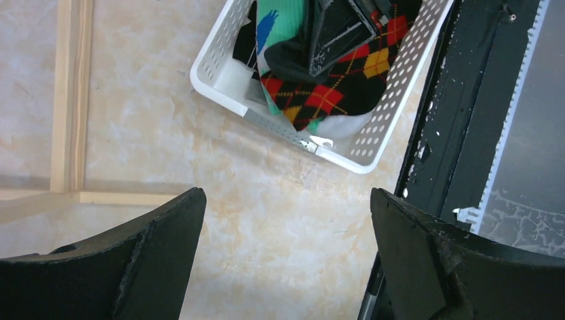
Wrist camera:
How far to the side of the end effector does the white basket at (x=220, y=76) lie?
Close to 82 millimeters left.
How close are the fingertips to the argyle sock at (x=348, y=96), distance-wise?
I estimate 216 millimeters.
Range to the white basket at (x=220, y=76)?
The white basket at (x=220, y=76) sits about 353 millimeters away.
